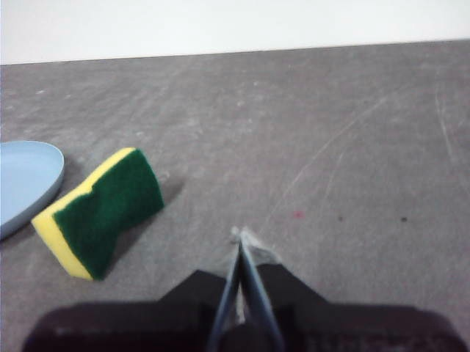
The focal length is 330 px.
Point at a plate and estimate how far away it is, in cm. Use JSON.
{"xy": [31, 165], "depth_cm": 40.7}
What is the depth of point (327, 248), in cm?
27.3
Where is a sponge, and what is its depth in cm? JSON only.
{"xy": [81, 226], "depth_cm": 24.5}
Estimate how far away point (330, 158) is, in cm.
37.4
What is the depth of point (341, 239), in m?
0.279
